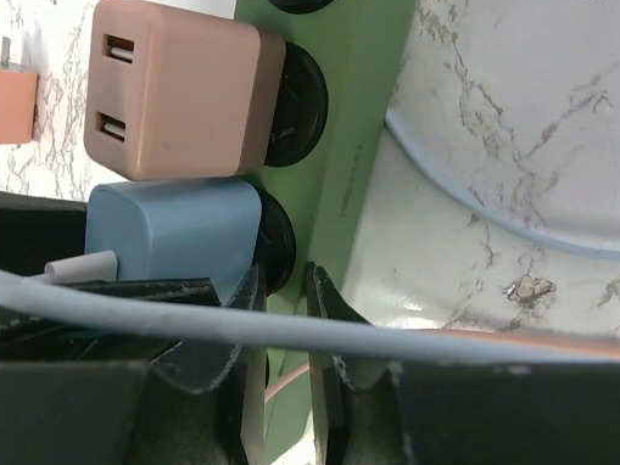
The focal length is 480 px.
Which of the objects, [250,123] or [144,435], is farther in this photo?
[250,123]

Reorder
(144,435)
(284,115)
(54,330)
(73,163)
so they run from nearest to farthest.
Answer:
1. (144,435)
2. (54,330)
3. (284,115)
4. (73,163)

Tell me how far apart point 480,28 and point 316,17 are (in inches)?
1.88

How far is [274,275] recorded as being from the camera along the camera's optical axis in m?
0.146

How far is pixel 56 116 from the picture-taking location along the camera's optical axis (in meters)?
0.260

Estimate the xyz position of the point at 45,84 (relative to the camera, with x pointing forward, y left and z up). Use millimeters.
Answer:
(261, 150, 84)

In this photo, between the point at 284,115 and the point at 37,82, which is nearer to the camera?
the point at 284,115

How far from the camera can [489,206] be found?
0.143 m

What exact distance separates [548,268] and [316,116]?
0.079 meters

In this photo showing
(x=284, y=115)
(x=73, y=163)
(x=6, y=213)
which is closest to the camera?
(x=6, y=213)

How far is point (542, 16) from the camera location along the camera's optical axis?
12.6cm

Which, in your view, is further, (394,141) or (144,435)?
(394,141)

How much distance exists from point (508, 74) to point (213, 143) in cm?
8.4

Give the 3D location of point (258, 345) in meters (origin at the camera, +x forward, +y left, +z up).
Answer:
(0.091, 0.010, -0.021)

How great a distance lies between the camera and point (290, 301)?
15.0 cm

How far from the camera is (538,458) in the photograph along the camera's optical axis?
0.031 meters

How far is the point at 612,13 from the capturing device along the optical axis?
0.118 metres

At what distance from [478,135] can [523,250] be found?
36 millimetres

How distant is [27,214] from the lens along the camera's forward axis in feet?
0.390

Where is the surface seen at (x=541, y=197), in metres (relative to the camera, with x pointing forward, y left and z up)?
(0.135, -0.065, 0.010)

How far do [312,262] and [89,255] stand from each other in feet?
0.206

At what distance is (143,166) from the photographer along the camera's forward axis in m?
0.108

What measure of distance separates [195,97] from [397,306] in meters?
0.097
